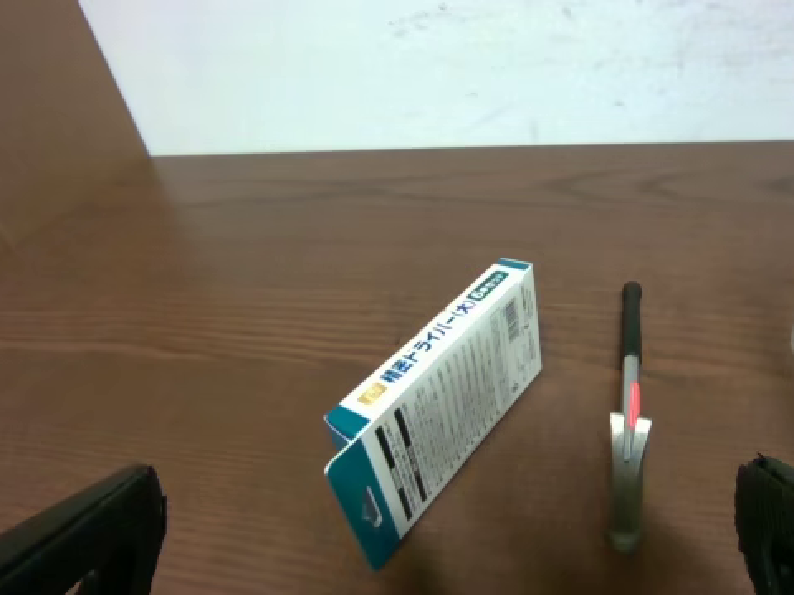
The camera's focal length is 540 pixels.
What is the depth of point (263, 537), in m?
0.259
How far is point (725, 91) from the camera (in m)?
0.538
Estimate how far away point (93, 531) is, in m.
0.072
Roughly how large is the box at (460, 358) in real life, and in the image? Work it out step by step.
True size ≈ 14.5 cm
Endpoints: (341, 506), (531, 271)
Size in pixels = √((531 - 341)² + (506 - 271)²) = 302 px
